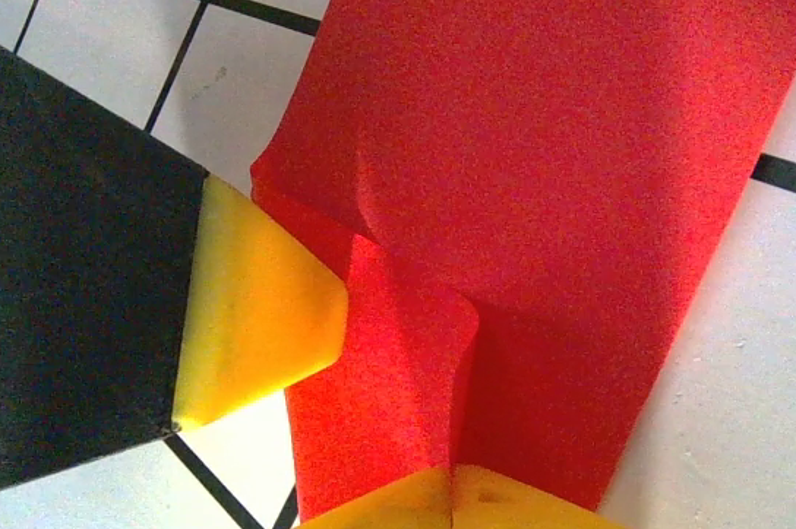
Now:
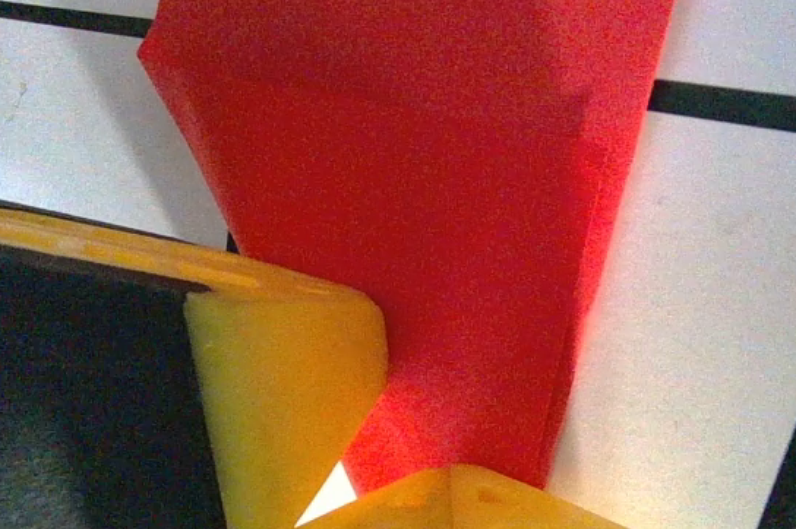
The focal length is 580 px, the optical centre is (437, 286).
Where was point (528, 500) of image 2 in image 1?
on the gripper
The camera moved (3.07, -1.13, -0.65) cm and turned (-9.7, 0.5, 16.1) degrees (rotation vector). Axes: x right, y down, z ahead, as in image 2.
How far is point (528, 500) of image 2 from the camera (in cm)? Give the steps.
Same point in image 1: it moves with the camera, so can't triangulate
Depth by eye ≈ 7.7 cm
